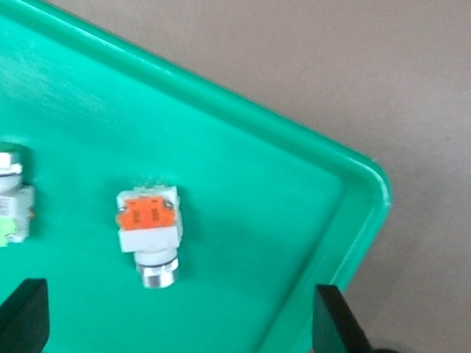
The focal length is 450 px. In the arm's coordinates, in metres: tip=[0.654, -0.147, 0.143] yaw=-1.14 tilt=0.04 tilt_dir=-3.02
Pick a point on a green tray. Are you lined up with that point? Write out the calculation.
Green tray: pixel (275, 146)
Spot straight below the gripper: (197, 202)
Gap right in the image ≈ 0.053 m
Gap up in the image ≈ 0.038 m
Image right, in the arm's axes = (cos(yaw), sin(yaw)) = (cos(-1.14), sin(-1.14)) = (0.418, -0.909)
Image up, in the arm's axes = (-sin(yaw), cos(yaw)) = (0.909, 0.418)
Move = gap right * image right + gap up * image up = 0.053 * (0.418, -0.909) + 0.038 * (0.909, 0.418) = (0.057, -0.032) m
New position = tip + move = (0.654, -0.147) + (0.057, -0.032) = (0.711, -0.179) m
Length of the move = sqrt(0.057^2 + (-0.032)^2) = 0.065 m
Lined up (within 0.02 m)? 0.065 >= 0.02, so no
